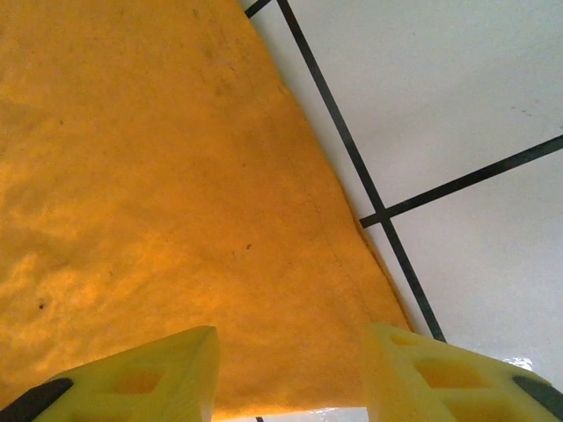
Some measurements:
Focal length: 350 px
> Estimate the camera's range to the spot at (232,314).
0.171 metres
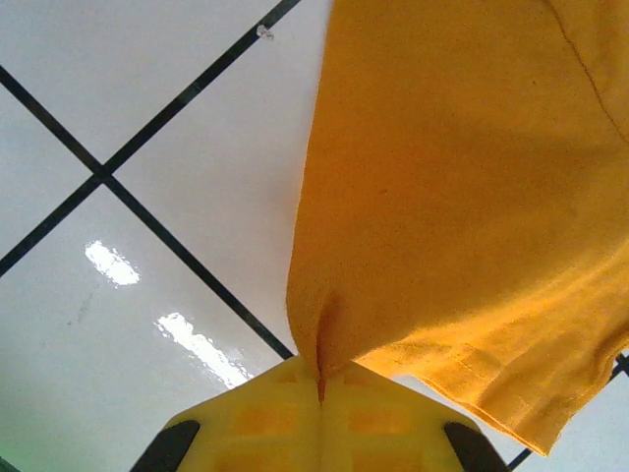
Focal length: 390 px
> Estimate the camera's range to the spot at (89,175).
0.128 metres
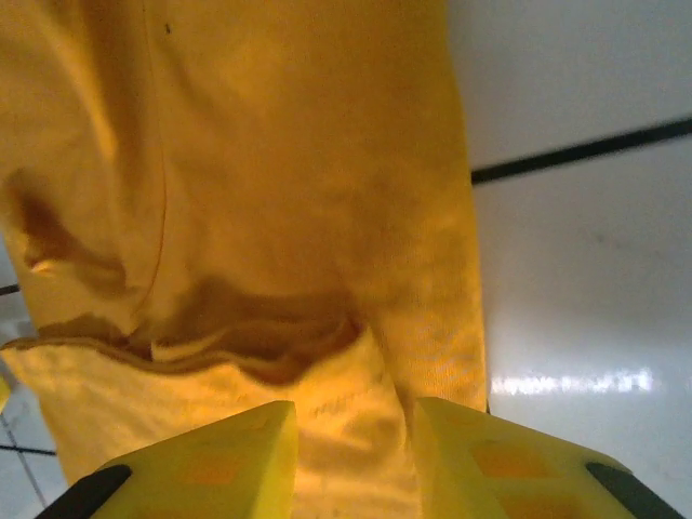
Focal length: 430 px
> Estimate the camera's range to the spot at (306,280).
0.121 metres
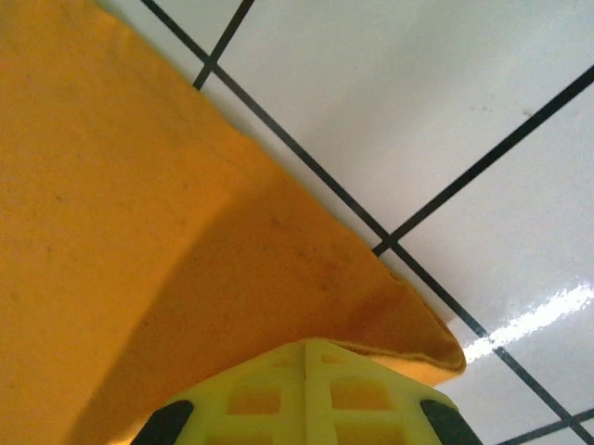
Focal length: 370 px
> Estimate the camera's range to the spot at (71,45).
0.165 metres
